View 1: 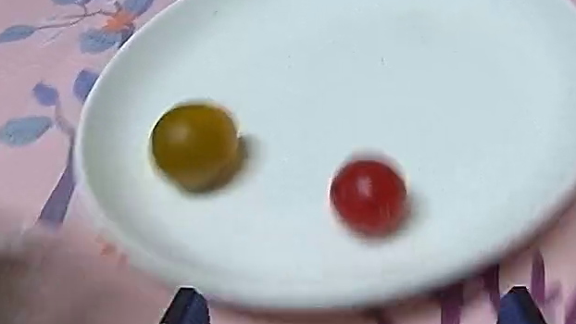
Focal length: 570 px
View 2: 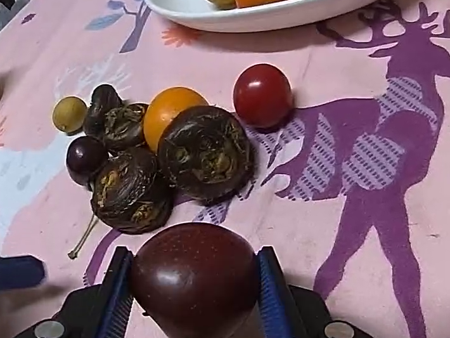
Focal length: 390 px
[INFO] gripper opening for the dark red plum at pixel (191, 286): 35 millimetres.
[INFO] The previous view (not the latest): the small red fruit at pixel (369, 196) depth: 209 millimetres.
